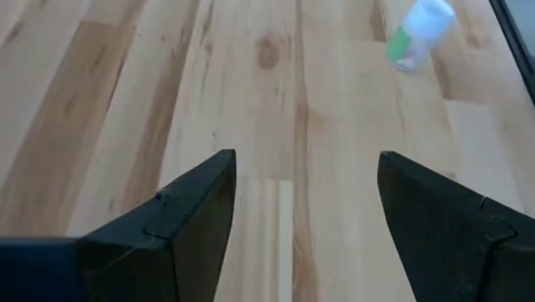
* **hand-cam up/down offset from the gripper's centerline to the white bottle (mm):** 22 up
* **gripper advance needed to reach the white bottle (mm):** 189
* **the white bottle lateral position vs fingertips (mm):** 104 to the right
